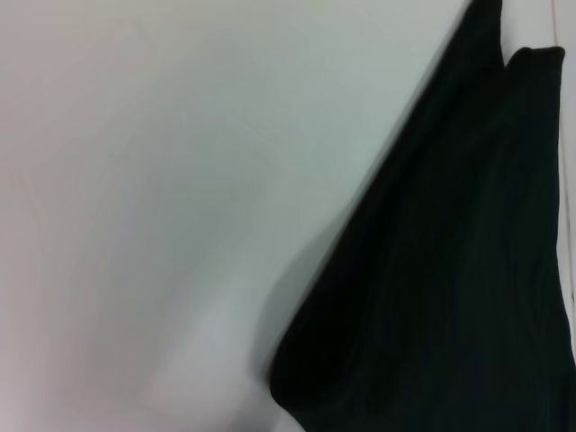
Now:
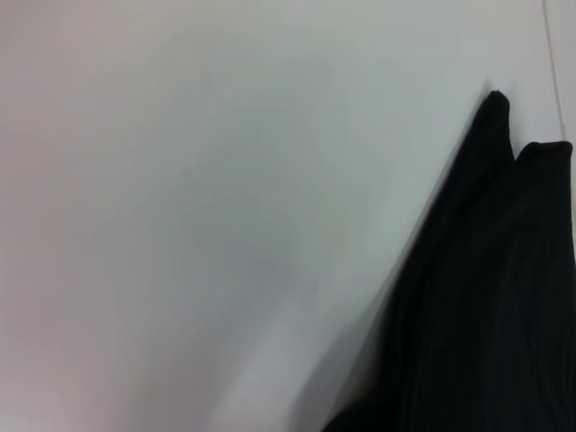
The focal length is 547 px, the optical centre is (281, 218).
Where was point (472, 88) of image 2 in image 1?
out of view
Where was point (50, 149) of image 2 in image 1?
out of view
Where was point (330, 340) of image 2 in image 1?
[299, 235]
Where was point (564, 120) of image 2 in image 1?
[558, 33]
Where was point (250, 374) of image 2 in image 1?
[210, 261]
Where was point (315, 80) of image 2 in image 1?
out of view
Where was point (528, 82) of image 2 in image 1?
out of view
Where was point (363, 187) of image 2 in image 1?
[340, 73]
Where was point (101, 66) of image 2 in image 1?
out of view
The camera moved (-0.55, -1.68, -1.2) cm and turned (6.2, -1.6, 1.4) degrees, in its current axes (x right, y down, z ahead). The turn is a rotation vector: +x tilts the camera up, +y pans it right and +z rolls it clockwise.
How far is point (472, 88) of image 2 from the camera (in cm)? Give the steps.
Match in image 1: out of view, so can't triangulate
Depth by eye ≈ 24.9 cm
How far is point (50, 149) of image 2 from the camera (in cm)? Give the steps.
Match in image 1: out of view, so can't triangulate
Depth by eye ≈ 10.7 cm
